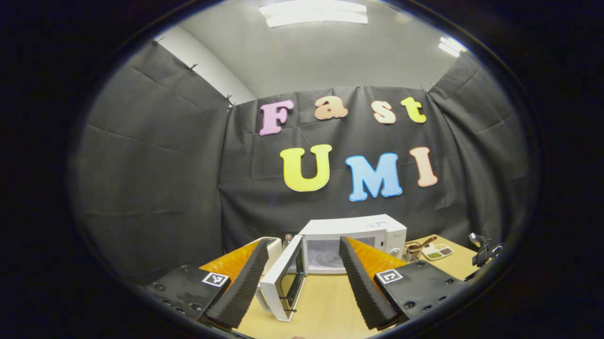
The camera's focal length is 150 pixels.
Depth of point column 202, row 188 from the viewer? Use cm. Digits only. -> 88.0
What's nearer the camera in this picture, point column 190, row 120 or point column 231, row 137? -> point column 190, row 120
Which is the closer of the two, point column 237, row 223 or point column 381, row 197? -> point column 381, row 197
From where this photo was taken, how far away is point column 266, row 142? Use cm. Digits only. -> 110.3
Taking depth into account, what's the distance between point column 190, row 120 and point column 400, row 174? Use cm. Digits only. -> 153.2
